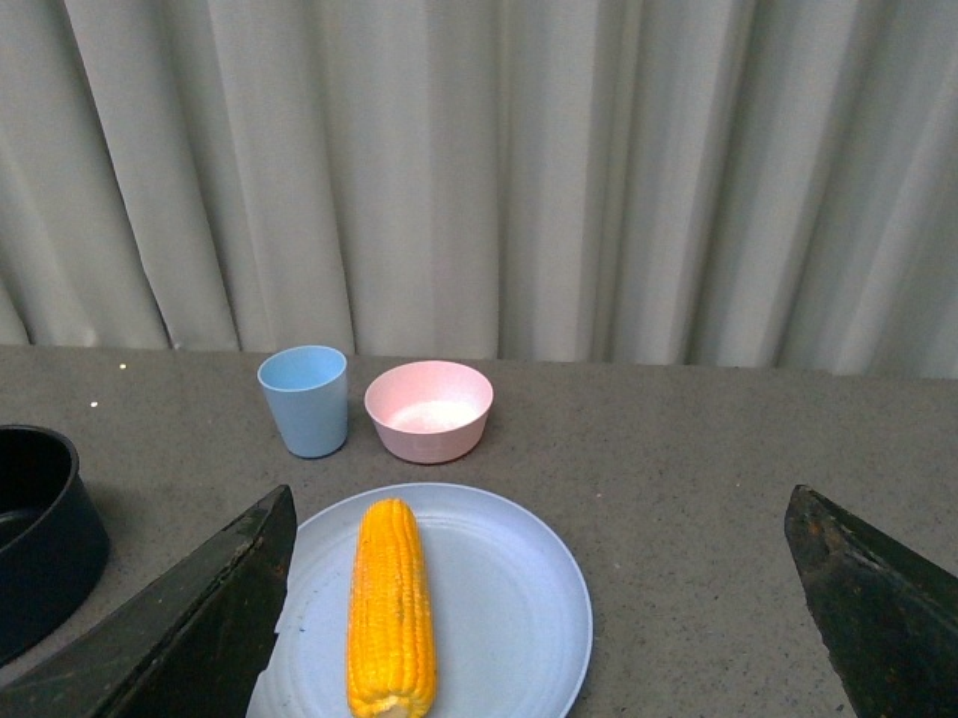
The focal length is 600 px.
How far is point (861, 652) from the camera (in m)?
0.082
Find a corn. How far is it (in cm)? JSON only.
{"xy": [391, 649], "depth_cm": 32.9}
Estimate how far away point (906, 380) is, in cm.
66.7
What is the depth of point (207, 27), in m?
0.552
